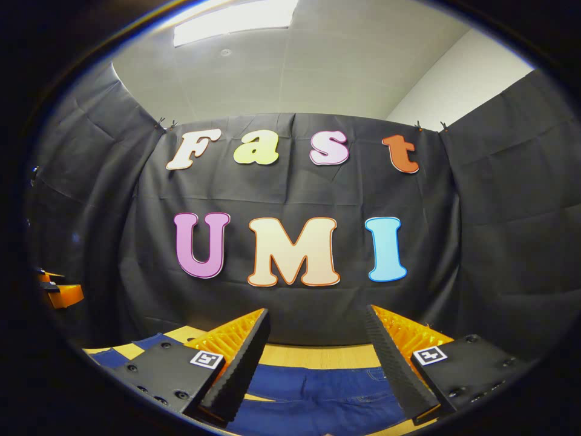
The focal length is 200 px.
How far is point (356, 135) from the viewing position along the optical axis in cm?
78.5

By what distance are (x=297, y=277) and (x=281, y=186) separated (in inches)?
15.08

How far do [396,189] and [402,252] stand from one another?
29.4 cm

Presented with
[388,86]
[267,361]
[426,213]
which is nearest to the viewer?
[267,361]

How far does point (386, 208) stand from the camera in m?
0.683

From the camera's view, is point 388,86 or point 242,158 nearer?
point 242,158

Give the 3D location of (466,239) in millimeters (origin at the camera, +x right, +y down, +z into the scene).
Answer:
(784, 107, 597)

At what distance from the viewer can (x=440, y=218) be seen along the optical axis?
649 millimetres

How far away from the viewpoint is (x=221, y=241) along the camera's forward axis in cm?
68.8

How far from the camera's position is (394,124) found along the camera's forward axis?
796mm

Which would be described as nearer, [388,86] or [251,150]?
[251,150]

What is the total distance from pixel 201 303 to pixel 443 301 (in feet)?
3.379

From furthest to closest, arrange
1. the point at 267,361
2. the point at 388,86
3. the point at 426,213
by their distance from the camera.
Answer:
the point at 388,86, the point at 426,213, the point at 267,361

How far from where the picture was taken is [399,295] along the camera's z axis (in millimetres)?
601

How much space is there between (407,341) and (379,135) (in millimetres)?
958

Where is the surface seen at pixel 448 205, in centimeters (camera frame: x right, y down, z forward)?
(71.0, -7.1, 66.3)

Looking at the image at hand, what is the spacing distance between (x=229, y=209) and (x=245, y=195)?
0.285 ft

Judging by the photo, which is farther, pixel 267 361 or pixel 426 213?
pixel 426 213

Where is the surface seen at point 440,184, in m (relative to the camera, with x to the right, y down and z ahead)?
(0.696, -0.189, 0.692)

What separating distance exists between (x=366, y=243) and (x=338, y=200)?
21.3cm

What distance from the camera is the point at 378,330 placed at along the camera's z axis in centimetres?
9.2

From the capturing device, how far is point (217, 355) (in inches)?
2.64

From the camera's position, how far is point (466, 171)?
0.605 m
